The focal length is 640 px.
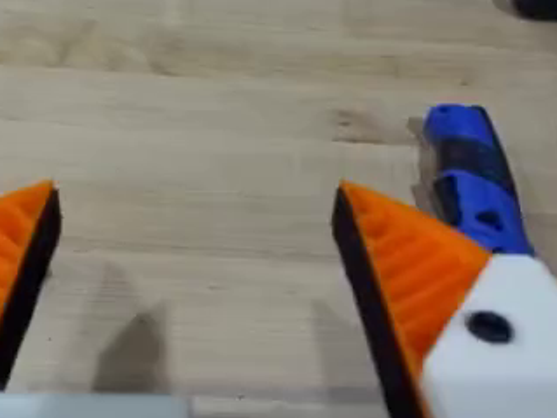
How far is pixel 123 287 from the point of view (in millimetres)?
414

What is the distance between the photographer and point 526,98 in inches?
20.47

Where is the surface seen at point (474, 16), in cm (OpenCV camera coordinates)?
(15.6, -15.6, 53.7)

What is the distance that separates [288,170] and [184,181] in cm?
7.6

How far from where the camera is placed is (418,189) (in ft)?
1.567

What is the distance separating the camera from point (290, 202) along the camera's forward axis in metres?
0.456

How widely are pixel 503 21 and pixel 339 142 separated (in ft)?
0.597

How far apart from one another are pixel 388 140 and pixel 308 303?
13.7 cm

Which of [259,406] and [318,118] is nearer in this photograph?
[259,406]

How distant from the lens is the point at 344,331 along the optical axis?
0.434m

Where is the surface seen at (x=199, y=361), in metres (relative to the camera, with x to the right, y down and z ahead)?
(-0.050, 0.096, 0.409)

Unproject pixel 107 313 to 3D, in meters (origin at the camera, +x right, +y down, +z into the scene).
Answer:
(-0.110, 0.068, 0.407)

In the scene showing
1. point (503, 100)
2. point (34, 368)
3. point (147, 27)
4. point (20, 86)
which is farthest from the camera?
point (503, 100)

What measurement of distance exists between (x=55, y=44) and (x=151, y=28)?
0.245 ft

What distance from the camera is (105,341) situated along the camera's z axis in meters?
0.401

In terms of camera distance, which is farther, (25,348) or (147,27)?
(147,27)

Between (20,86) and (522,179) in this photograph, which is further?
(522,179)

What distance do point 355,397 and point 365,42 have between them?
264 millimetres

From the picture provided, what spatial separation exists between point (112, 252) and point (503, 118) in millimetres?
309

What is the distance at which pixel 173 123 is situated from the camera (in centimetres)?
45.7

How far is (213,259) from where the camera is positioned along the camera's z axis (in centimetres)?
43.1

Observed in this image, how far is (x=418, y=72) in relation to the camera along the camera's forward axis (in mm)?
510

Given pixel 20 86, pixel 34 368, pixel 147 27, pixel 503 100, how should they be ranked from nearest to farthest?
pixel 34 368, pixel 20 86, pixel 147 27, pixel 503 100
